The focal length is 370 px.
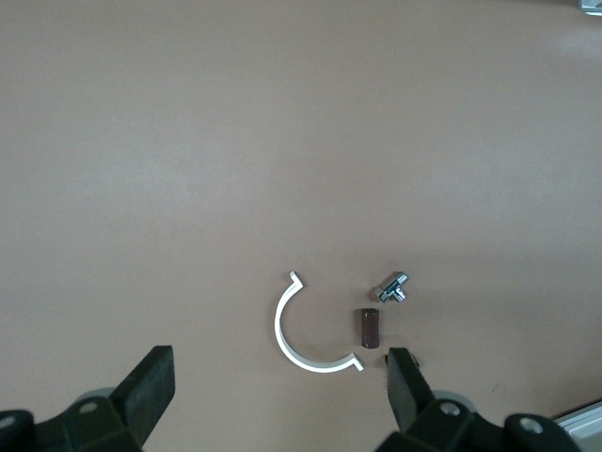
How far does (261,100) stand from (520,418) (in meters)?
0.575

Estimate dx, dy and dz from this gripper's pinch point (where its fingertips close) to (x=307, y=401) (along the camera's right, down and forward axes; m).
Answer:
(0.016, 0.235, 0.466)

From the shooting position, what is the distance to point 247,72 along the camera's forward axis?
59.1 centimetres

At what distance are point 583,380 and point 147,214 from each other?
0.811 meters

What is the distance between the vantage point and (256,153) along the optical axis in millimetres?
600

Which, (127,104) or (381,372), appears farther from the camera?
(381,372)

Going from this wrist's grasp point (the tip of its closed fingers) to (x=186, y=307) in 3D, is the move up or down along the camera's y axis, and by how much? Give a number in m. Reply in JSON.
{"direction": "down", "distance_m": 0.068}

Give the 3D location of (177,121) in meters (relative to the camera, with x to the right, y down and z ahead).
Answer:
(-0.207, -0.178, 0.593)

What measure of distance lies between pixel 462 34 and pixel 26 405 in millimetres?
961

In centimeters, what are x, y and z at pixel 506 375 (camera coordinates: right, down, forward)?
(35.7, 25.6, 63.7)

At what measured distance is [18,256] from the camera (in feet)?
1.972

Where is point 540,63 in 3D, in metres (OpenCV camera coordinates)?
(0.394, -0.277, 0.602)

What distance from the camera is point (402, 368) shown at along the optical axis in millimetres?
131

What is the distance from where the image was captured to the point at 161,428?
627 mm

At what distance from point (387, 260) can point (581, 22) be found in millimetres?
506

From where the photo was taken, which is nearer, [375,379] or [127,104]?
[127,104]

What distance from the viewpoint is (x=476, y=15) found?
594 mm

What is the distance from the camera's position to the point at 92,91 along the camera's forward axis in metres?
0.586

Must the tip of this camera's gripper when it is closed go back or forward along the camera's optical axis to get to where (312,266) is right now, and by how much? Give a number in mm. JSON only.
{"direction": "forward", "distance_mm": 451}

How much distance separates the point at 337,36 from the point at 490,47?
0.837 feet

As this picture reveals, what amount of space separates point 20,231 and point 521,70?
0.875 meters

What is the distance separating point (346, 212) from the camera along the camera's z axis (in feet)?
2.003

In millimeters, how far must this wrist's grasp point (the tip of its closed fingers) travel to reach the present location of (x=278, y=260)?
450

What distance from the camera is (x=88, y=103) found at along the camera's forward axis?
23.12 inches
